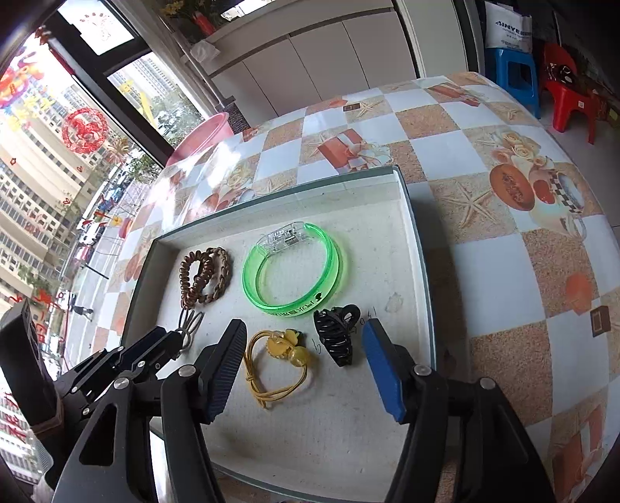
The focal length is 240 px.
Distance of the shallow white tray at (417, 247) from the lens in cm? Roughly is fine. Answer in a sentence.
The image puts the shallow white tray at (417, 247) at a depth of 12 cm.
Tell me if point (192, 310) is farther away than point (334, 464).
yes
Can you tell me whether point (270, 407) or point (420, 143) is closer to the camera? Answer in a sentence.
Weighing point (270, 407) against point (420, 143) for camera distance, the nearer is point (270, 407).
